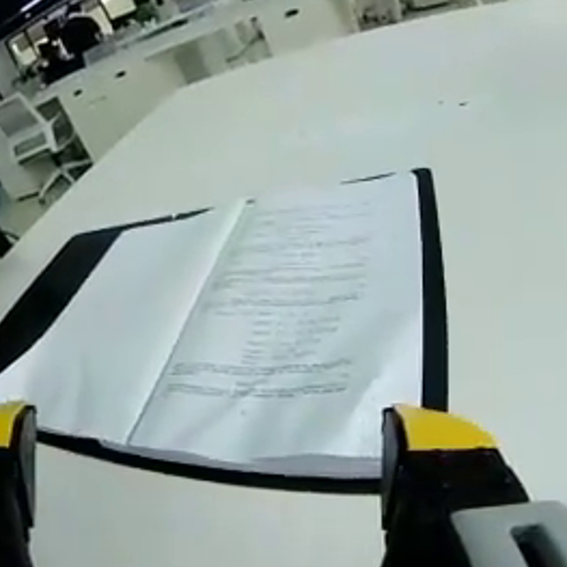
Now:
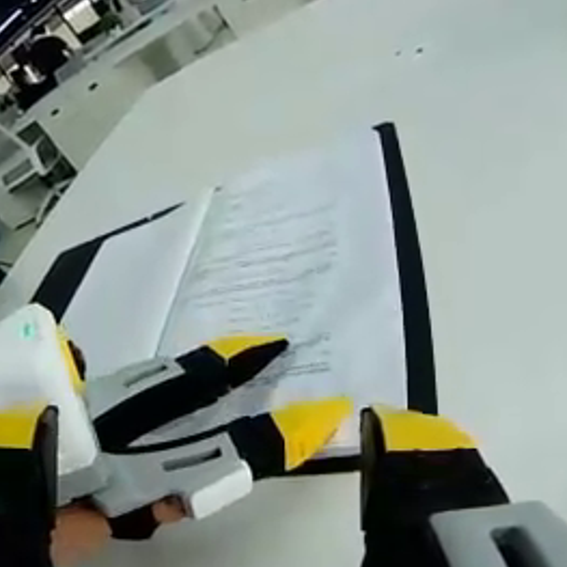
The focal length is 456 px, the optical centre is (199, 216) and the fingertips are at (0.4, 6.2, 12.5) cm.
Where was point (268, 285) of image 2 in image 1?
[293, 304]
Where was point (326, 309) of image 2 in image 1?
[349, 335]
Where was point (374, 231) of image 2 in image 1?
[403, 270]
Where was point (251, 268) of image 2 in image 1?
[278, 285]
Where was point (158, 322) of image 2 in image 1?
[177, 322]
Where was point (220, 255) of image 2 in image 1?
[248, 267]
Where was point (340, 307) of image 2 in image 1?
[363, 335]
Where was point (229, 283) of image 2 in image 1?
[254, 296]
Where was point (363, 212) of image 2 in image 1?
[394, 250]
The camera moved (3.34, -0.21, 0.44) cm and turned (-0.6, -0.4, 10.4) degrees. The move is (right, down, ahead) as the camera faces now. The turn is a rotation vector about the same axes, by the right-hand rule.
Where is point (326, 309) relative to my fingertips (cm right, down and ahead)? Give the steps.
Same point in image 1: (349, 335)
Lens distortion: too large to triangulate
Depth by eye ≈ 27.3 cm
Right of the camera ≈ 8.0 cm
Down from the camera ≈ 5.8 cm
From the fingertips = (right, down, depth) - fingertips = (8.0, 5.8, 27.3) - (0.4, 6.2, 12.5) = (7.6, -0.4, 14.8) cm
Between the fingers? no
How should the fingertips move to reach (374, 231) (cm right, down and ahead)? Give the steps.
Same point in image 1: (403, 270)
Lens distortion: too large to triangulate
Depth by eye ≈ 30.2 cm
Right of the camera ≈ 12.2 cm
Down from the camera ≈ 1.0 cm
From the fingertips = (right, down, depth) - fingertips = (12.2, 1.0, 30.2) - (0.4, 6.2, 12.5) = (11.8, -5.2, 17.7) cm
Between the fingers? no
